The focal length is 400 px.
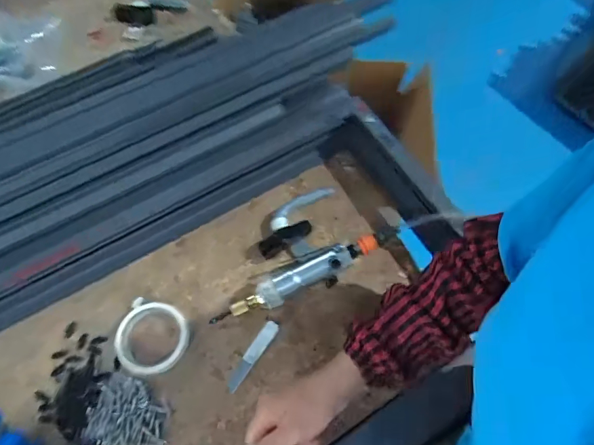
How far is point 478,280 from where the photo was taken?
40.8 centimetres

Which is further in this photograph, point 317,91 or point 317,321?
point 317,91

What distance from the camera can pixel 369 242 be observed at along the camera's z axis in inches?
23.11

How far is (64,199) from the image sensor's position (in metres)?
0.622

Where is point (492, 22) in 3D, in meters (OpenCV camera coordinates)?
(0.371, -0.379, 0.751)

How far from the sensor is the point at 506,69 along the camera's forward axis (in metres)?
0.957

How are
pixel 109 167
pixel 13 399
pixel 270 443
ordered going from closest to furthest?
pixel 270 443
pixel 13 399
pixel 109 167

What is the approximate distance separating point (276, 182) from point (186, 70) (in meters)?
0.262

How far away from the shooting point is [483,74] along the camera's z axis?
95.6 cm

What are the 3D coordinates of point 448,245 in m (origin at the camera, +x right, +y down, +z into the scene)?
(0.220, 0.034, 0.574)

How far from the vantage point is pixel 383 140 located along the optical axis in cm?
63.4

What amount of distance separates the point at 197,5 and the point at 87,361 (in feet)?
2.249

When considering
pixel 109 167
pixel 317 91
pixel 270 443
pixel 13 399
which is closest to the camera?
pixel 270 443

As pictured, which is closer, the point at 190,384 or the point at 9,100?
the point at 190,384

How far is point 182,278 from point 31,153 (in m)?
0.340

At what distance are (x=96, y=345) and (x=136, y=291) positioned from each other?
9.0cm

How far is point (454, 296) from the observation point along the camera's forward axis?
1.373 feet

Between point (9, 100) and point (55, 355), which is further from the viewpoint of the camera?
point (9, 100)

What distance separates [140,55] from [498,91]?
0.892m

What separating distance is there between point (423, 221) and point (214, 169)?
0.330 m

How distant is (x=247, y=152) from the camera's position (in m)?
0.647

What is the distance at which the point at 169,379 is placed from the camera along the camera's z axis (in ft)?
1.733

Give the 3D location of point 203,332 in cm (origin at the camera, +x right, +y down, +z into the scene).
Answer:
(-13.3, 15.7, 56.3)
